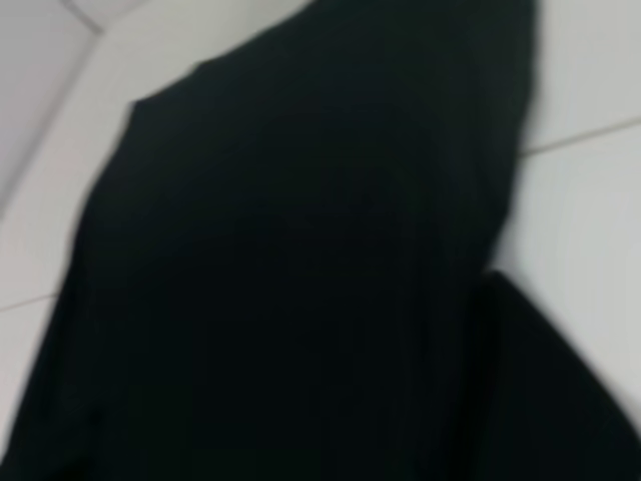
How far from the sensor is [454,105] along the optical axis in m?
0.40

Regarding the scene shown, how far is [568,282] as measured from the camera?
29.9 centimetres

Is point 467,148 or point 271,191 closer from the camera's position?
point 467,148

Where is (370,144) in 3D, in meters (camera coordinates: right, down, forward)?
(0.031, -0.069, 0.430)

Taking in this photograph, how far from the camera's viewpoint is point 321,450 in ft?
1.05

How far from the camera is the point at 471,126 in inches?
15.14

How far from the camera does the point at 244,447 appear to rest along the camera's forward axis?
350mm

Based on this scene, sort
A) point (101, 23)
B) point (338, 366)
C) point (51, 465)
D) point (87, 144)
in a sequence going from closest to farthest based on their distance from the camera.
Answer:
point (338, 366) < point (51, 465) < point (87, 144) < point (101, 23)

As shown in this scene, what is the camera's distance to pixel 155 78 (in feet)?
2.53

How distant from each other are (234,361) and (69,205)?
1.367 feet

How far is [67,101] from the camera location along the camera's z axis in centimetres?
92.8

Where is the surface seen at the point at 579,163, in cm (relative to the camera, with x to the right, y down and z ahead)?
(13.8, -4.3, 33.3)

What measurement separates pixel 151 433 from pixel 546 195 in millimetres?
287

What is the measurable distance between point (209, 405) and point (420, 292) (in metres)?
0.15

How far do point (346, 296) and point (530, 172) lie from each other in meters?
0.13

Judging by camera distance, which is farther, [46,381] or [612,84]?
[46,381]

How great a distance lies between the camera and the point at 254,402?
1.192 ft

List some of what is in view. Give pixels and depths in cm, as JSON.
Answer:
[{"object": "shirt", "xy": [299, 281], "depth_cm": 39.7}]
